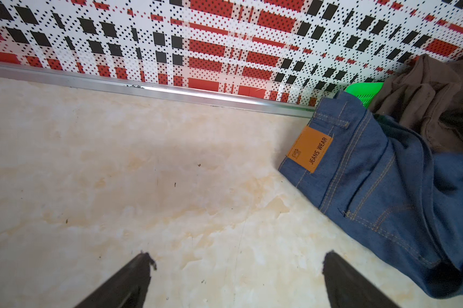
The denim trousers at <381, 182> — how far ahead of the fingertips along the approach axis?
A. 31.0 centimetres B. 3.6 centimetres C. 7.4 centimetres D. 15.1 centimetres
D

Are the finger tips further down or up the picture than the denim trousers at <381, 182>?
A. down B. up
A

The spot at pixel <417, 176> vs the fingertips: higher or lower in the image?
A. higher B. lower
A

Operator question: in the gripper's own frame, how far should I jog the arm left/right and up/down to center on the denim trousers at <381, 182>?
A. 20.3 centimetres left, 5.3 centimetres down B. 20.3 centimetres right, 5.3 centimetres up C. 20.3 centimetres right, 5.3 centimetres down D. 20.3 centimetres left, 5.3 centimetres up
C

